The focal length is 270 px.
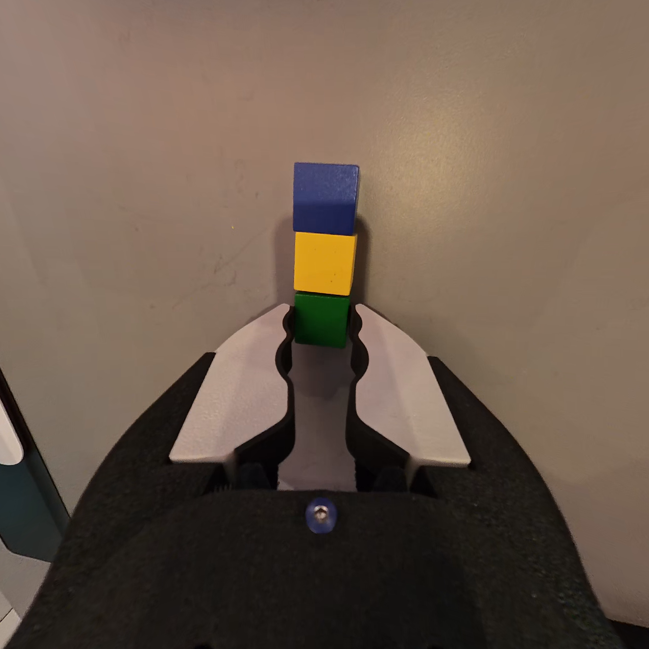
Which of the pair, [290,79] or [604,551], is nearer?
[290,79]

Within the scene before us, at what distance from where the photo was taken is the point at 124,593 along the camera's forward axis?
4.0cm

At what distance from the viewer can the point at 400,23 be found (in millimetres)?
104

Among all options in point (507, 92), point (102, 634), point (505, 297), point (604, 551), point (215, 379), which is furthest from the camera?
point (604, 551)

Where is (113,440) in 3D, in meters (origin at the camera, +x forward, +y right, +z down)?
(0.220, -0.170, 0.094)

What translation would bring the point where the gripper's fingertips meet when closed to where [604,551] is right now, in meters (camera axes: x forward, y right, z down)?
(0.036, 0.187, 0.158)

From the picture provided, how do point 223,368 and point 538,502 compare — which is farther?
point 223,368

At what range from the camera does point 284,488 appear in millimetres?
209

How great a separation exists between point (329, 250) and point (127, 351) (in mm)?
159

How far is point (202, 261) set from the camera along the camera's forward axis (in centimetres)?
15.2

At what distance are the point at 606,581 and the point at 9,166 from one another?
45.7cm

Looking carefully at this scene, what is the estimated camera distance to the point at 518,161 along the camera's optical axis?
114 millimetres

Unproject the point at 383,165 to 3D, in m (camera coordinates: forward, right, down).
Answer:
(0.122, 0.026, -0.071)

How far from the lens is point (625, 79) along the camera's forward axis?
0.100 m

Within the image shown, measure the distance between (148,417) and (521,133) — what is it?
0.166 meters

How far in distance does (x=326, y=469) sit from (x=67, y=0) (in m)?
0.279

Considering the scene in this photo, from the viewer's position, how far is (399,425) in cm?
7.1

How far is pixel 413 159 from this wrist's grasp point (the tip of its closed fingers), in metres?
0.080

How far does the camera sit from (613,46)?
0.097 meters

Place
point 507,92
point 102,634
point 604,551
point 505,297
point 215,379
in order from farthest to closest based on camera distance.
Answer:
point 604,551, point 505,297, point 507,92, point 215,379, point 102,634

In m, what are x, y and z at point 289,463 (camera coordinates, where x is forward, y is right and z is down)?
(0.199, -0.025, 0.102)

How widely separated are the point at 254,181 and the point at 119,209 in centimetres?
7.9

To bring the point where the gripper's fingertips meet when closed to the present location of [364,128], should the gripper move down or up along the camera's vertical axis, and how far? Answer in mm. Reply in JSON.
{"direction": "up", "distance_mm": 77}

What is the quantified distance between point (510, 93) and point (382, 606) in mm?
161

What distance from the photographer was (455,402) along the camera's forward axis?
78 mm

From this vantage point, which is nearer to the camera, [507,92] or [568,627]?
[568,627]

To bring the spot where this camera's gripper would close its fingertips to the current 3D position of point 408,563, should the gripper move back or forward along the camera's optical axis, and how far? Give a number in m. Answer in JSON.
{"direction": "back", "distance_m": 0.101}
